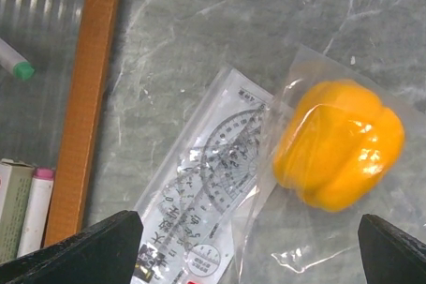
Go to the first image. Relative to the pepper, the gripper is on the left.
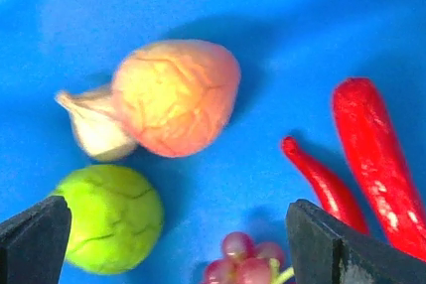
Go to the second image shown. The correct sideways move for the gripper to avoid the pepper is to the left.
